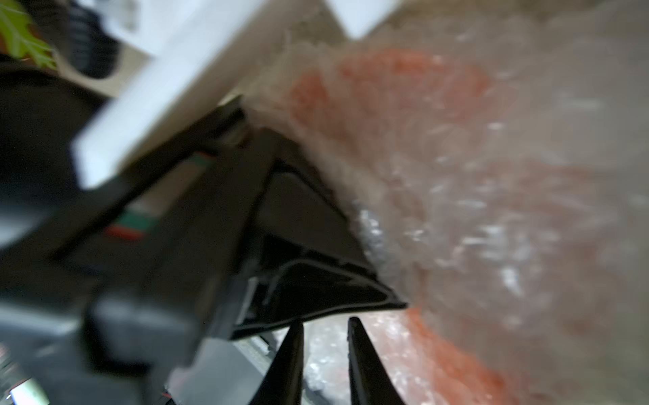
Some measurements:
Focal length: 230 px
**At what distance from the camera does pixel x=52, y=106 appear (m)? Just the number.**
0.061

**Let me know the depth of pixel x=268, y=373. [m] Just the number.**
0.066

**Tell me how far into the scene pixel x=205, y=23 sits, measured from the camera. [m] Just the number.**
0.045

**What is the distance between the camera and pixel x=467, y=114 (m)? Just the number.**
0.062

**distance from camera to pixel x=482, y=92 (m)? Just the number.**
0.060

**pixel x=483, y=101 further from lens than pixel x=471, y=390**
No.

